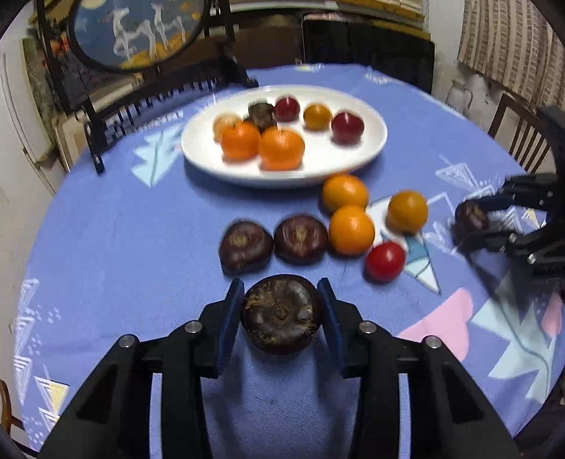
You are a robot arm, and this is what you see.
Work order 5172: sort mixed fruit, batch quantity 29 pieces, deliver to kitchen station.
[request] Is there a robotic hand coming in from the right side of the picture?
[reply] Yes, a black robotic hand reaches in from the right.
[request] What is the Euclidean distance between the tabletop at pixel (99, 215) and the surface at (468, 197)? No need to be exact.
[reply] About 18 inches apart.
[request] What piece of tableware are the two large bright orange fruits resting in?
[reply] A white bowl
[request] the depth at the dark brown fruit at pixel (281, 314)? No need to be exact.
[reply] 4 inches, roughly.
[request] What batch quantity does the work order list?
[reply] 29 pieces
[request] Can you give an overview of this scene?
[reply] A table with a blue patterned covering holds a white dish and a scattering of round, fruit-like items in dark brown, orange and red. Black gripper fingers hold a dark round item in the foreground, and another black robotic hand reaches in from the right. Furniture and a patterned curtain are visible in the background.
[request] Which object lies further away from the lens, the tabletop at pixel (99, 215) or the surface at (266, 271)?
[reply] I'd go with the tabletop at pixel (99, 215).
